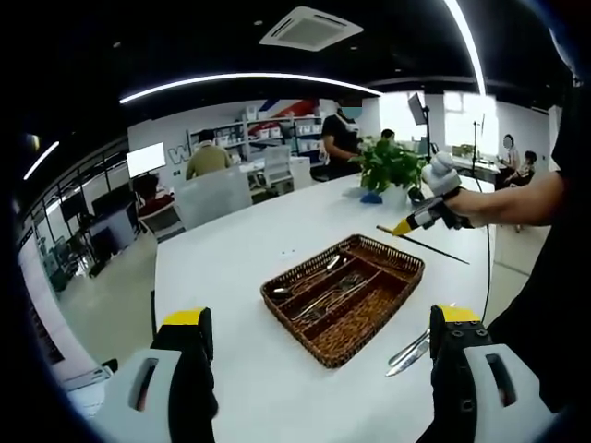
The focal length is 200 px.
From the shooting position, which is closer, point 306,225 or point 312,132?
point 306,225

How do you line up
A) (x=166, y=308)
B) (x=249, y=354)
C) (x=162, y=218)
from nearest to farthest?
(x=249, y=354)
(x=166, y=308)
(x=162, y=218)

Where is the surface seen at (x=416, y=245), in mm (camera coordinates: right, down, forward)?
(349, 63, 599)

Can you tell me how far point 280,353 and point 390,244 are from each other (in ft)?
1.60

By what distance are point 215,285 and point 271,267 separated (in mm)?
184

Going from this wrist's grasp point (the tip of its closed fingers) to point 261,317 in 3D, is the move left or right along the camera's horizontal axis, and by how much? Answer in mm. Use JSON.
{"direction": "left", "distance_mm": 118}

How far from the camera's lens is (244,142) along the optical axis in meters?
4.77

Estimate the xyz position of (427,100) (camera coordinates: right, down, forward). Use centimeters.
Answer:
(308.0, -345.4, 378.8)

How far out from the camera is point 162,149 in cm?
210.4

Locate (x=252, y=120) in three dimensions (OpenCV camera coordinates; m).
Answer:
(-1.676, -2.939, 4.599)

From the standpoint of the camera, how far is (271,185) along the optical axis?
282.9 cm

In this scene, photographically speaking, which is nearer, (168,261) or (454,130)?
(168,261)

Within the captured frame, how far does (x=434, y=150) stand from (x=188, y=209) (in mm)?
3519

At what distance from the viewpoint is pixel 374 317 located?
1.228 feet

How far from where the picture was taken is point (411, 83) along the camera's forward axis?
12.681 ft

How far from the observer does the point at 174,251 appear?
2.361 feet

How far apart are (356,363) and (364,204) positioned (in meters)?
0.80

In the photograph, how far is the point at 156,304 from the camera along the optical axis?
0.42 meters

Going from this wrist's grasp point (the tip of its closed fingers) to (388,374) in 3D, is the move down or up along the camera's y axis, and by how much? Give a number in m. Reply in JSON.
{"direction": "down", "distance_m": 0.208}

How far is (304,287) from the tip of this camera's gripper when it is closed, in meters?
0.37

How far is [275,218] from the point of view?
932mm

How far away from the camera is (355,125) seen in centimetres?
155.4

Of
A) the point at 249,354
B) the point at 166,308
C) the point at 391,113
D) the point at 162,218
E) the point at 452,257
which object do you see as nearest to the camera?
the point at 249,354

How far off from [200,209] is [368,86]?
570.5 centimetres

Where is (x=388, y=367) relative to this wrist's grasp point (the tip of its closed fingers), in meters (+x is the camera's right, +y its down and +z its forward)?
(0.137, 0.202, 0.141)

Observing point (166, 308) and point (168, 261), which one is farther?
point (168, 261)

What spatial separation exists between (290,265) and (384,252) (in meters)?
0.28
